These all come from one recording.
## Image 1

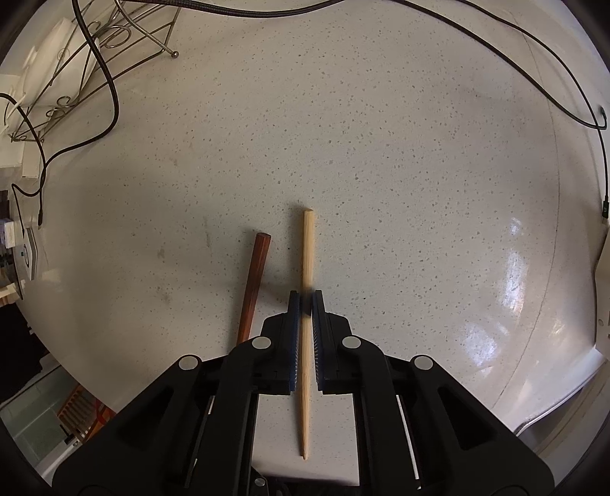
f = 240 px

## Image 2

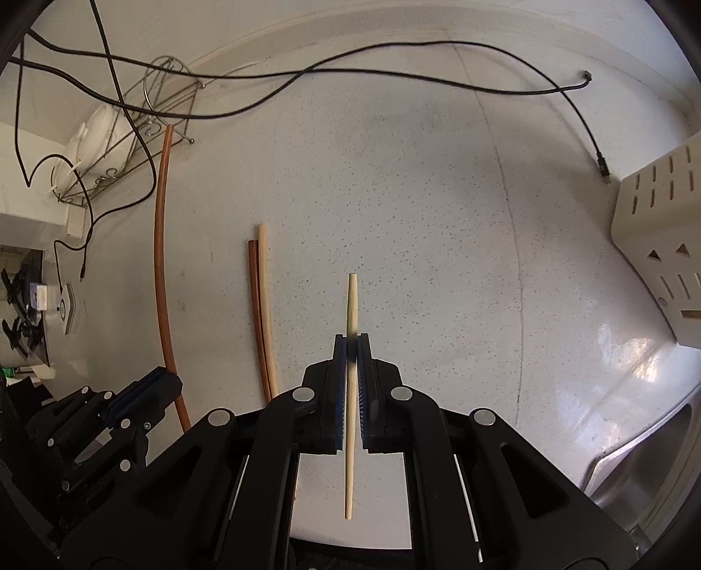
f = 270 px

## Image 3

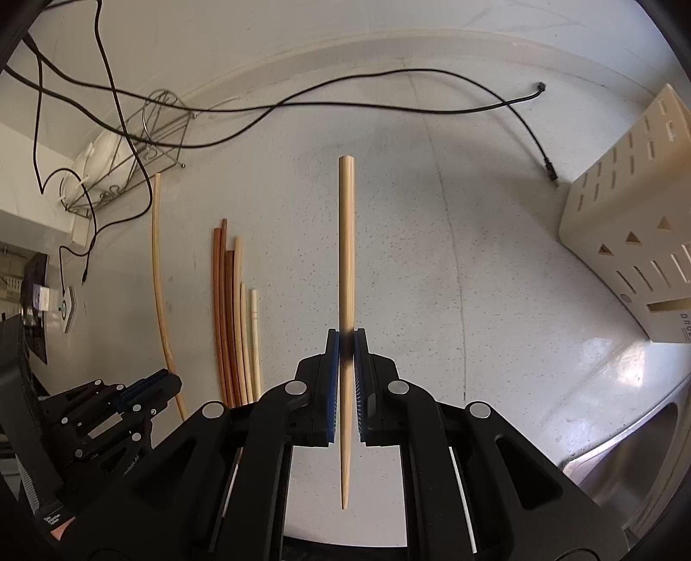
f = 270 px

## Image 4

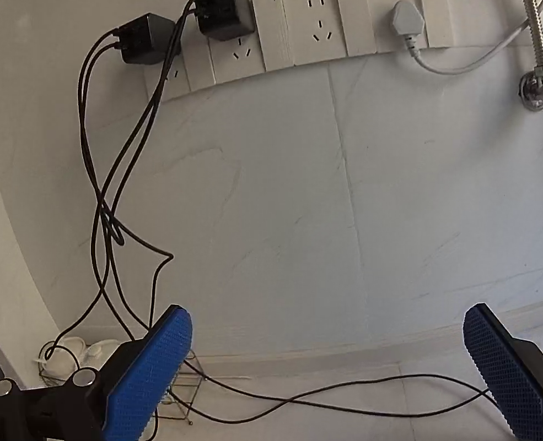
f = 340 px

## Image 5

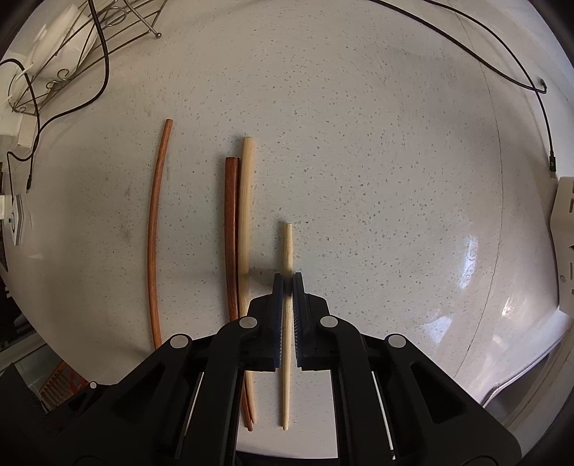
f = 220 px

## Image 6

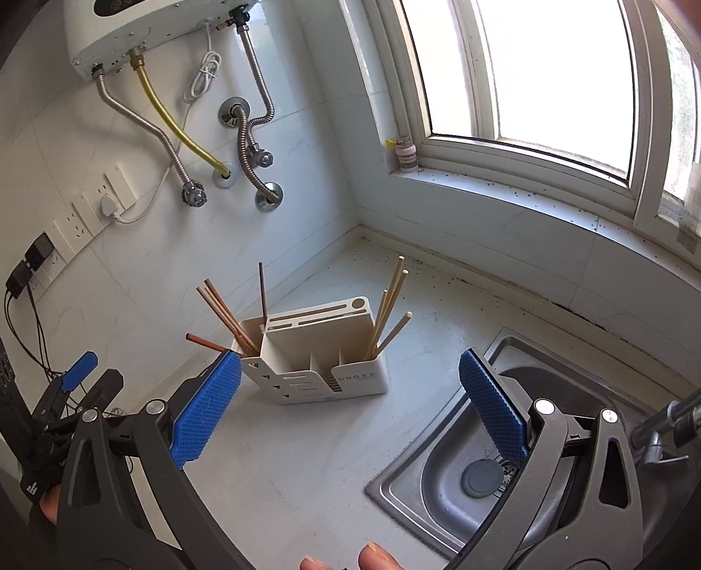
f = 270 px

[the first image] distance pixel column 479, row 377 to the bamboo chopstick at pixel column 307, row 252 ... 18 cm
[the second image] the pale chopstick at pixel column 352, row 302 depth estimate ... 13 cm
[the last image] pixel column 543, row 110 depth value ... 31 cm
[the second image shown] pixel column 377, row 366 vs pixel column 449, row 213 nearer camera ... Pixel column 377, row 366
